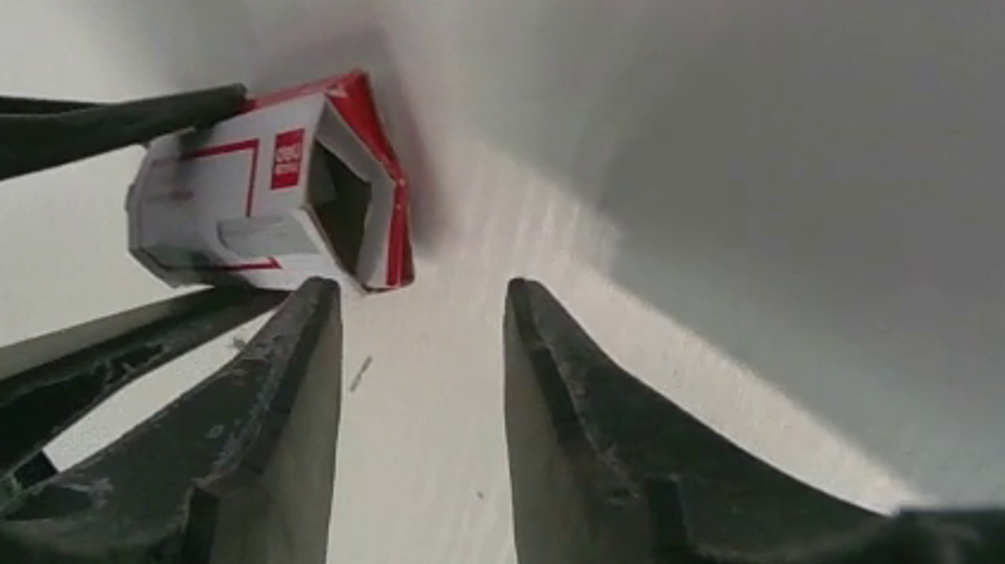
The box at (x=265, y=191) measures three centimetres across.
The box at (x=265, y=191) appears at a camera distance of eighteen centimetres.
